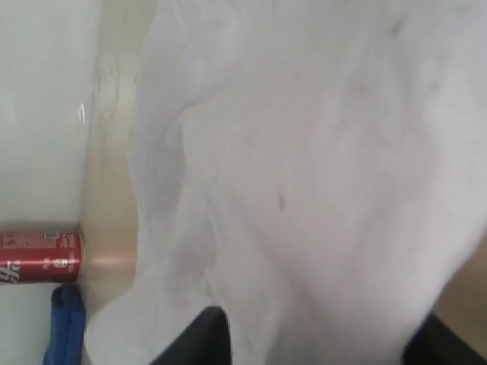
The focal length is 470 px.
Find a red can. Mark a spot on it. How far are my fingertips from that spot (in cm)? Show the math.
Where the fingertips would meet: pixel (313, 345), depth ≈ 12.0 cm
Red can: pixel (33, 256), depth ≈ 58.0 cm
Ahead = object depth − fingertip depth = 58.0 − 12.0 = 46.0 cm
Right of the fingertips ≈ -33.2 cm
Down from the fingertips ≈ 2.1 cm
Total distance = √(ahead² + right² + down²) = √(46.0² + (-33.2)² + 2.1²) = 56.8 cm
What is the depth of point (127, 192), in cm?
46.2
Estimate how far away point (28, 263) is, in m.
0.576
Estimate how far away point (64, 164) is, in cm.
60.8
